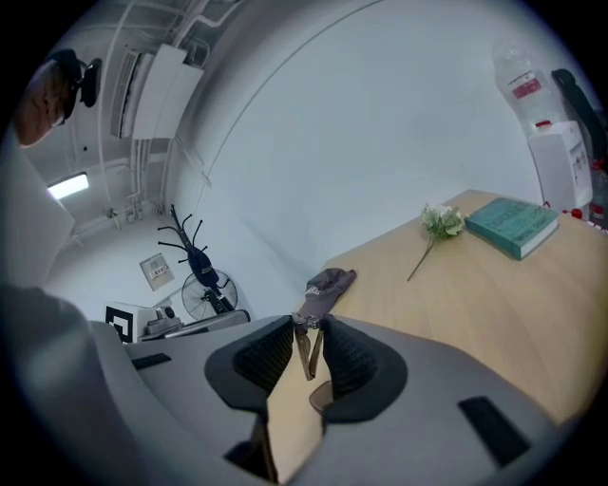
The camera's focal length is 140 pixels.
- Please give distance of the surface at (309,237) from the surface at (279,182).
- 49.6 cm
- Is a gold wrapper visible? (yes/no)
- no
- How far does the surface at (322,233) sit from the surface at (281,293)?
- 88.4 cm
- Looking at this photo, what's the depth of the flower sprig?
- 39.1 cm
